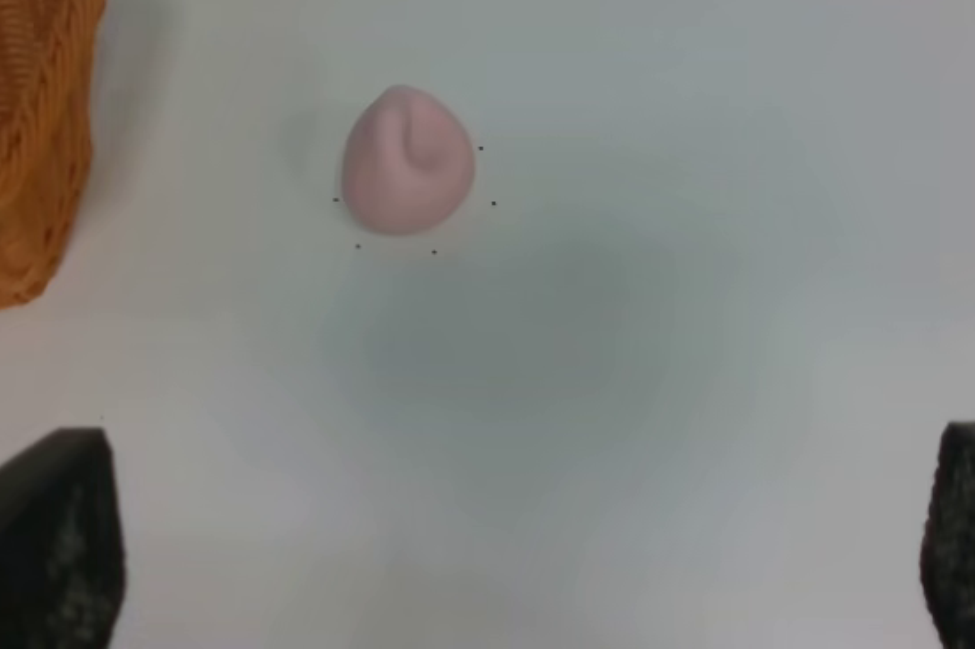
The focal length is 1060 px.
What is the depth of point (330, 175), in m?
0.525
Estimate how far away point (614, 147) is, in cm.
52.1
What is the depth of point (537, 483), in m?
0.406
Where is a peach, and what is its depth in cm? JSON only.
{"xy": [402, 160], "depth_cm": 47.8}
